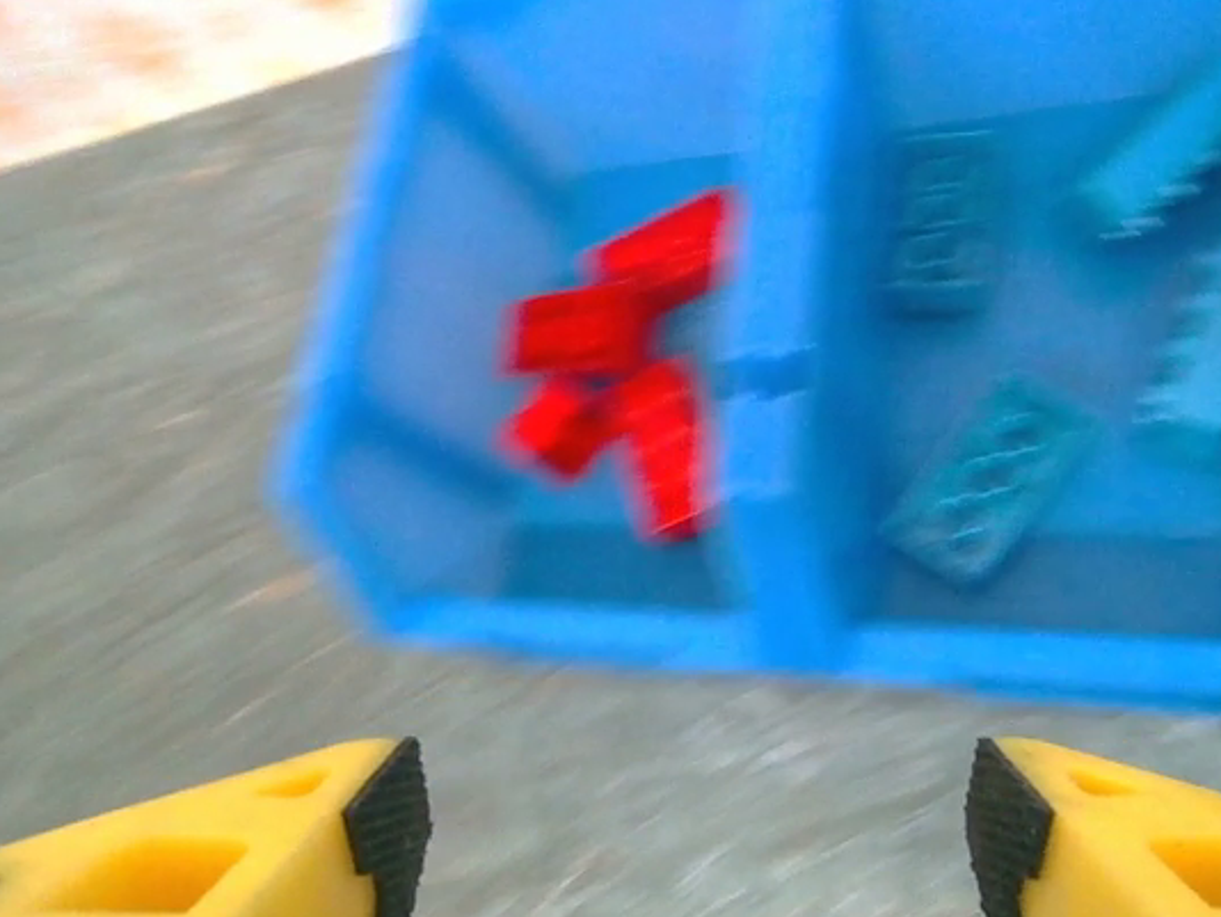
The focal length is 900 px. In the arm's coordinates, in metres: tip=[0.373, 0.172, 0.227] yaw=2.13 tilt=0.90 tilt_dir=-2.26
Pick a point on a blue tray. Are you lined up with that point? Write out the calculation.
Blue tray: at (588, 78)
Spot straight below the gripper: (948, 795)
Gap right in the image ≈ -0.106 m
Gap up in the image ≈ 0.267 m
Image right, in the arm's axes = (cos(yaw), sin(yaw)) = (cos(2.13), sin(2.13)) = (-0.531, 0.848)
Image up, in the arm's axes = (-sin(yaw), cos(yaw)) = (-0.848, -0.531)
Move = gap right × image right + gap up × image up = -0.106 × (-0.531, 0.848) + 0.267 × (-0.848, -0.531) = (-0.170, -0.232) m
Target = tip + move = (0.373, 0.172) + (-0.170, -0.232) = (0.203, -0.060) m
Length of the move = √((-0.170)² + (-0.232)²) = 0.288 m
Lined up (within 0.02 m)? 0.288 ≥ 0.02, so no
